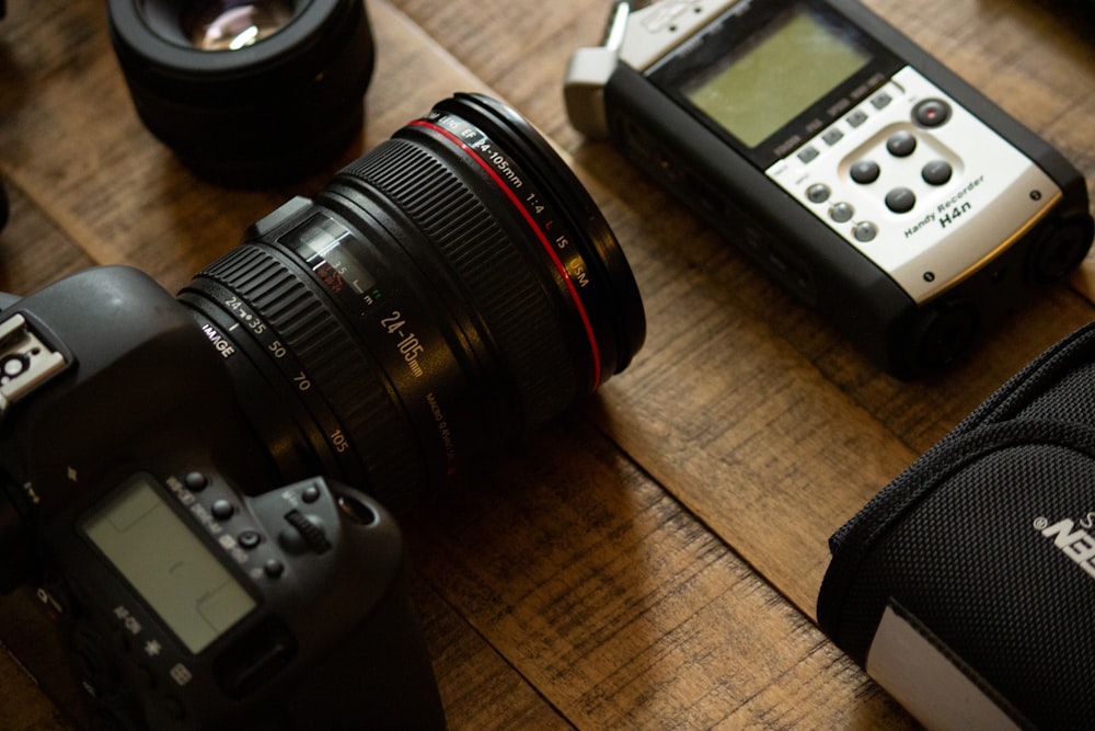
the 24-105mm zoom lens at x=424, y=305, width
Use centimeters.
Around 8.0cm
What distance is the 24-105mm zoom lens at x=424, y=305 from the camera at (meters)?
Around 0.606m
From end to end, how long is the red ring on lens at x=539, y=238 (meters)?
Around 0.081m
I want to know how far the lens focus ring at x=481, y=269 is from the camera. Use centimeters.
Around 61.0cm
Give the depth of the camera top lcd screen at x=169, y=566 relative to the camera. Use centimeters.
Around 54.7cm
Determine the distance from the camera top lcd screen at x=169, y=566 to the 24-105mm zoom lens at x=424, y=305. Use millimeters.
Around 101mm
